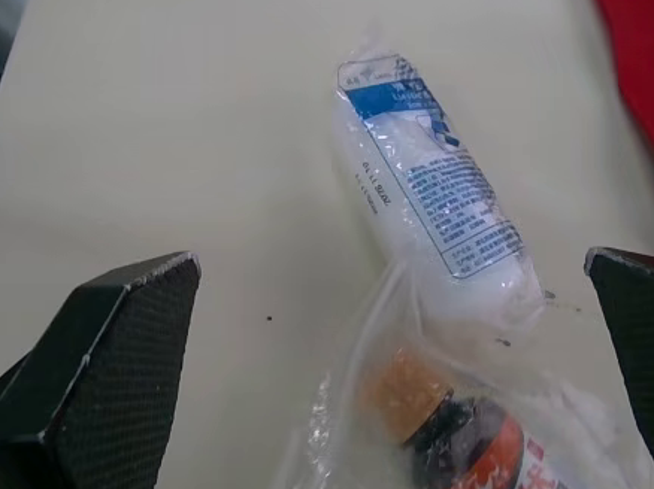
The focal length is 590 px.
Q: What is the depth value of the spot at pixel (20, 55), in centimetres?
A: 16.7 cm.
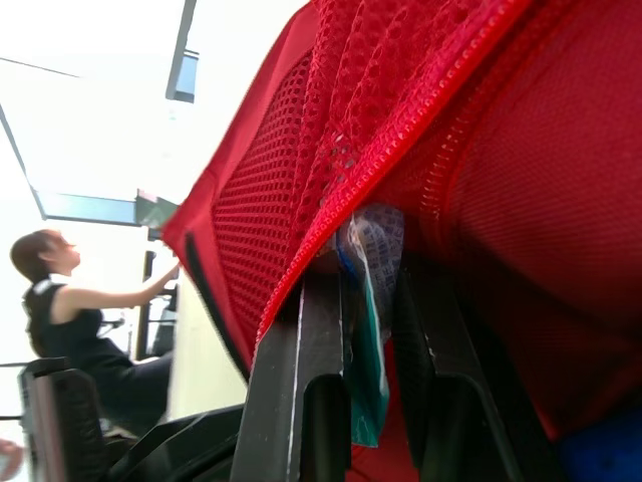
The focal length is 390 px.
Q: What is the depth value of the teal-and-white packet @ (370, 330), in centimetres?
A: 6.9 cm.
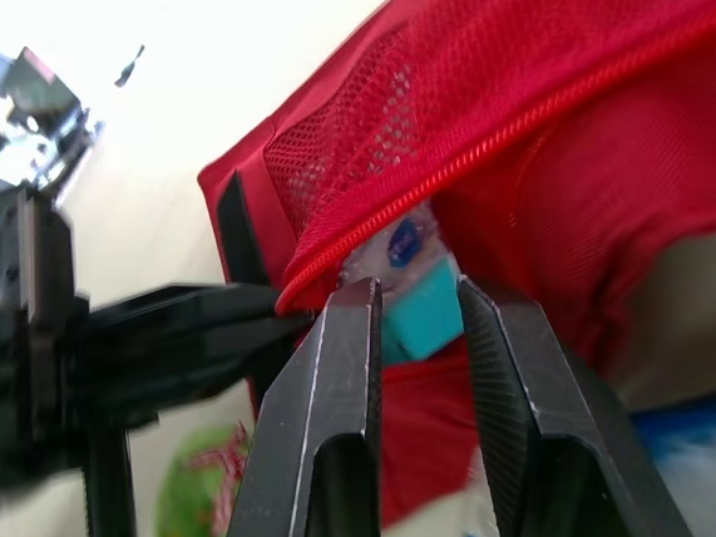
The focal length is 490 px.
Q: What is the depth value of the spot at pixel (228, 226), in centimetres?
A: 21.2 cm.
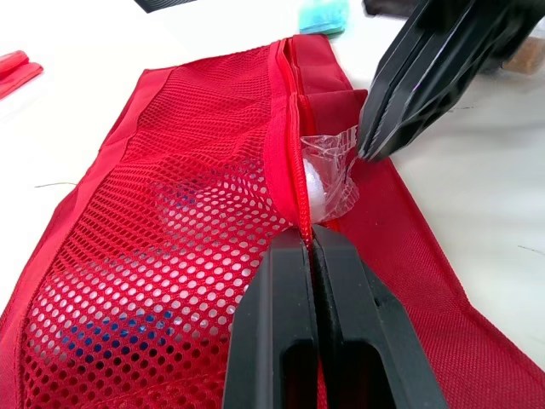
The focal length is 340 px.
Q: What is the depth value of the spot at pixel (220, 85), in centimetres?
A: 23.2 cm.
